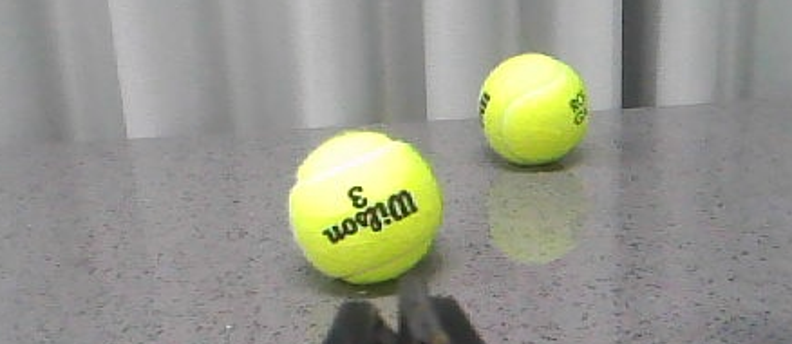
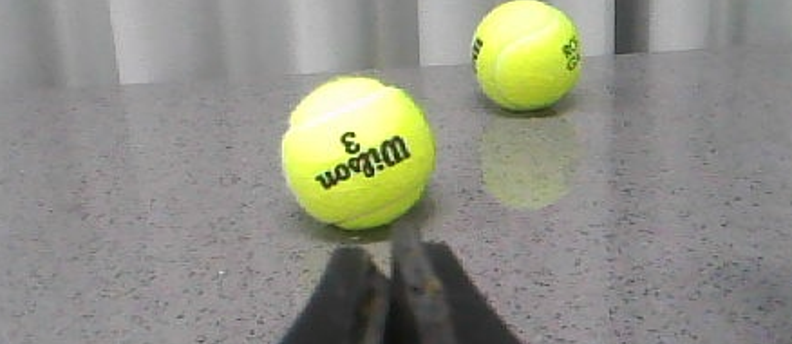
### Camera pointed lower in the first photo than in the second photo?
no

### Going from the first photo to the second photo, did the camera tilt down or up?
down

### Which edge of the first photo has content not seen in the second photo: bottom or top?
top

